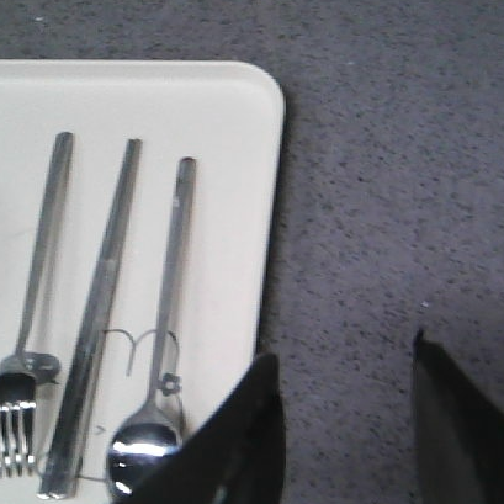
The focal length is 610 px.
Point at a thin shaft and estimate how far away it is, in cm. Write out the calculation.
Pixel: (62, 149)
Edges: (19, 356), (66, 132)
Apparent size = √((66 - 19)² + (356 - 132)²) = 229 px
Actual size ≈ 12.8 cm
Depth = focal length × actual size / apparent size = 610 × 12.8 / 229 = 34.1 cm
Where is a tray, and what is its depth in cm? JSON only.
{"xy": [215, 112], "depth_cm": 35.5}
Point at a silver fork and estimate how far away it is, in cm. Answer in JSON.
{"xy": [10, 396], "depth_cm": 28.2}
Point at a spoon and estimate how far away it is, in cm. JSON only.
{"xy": [147, 439], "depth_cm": 27.4}
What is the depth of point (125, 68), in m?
0.359
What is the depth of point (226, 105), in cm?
35.6
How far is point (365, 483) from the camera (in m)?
0.271
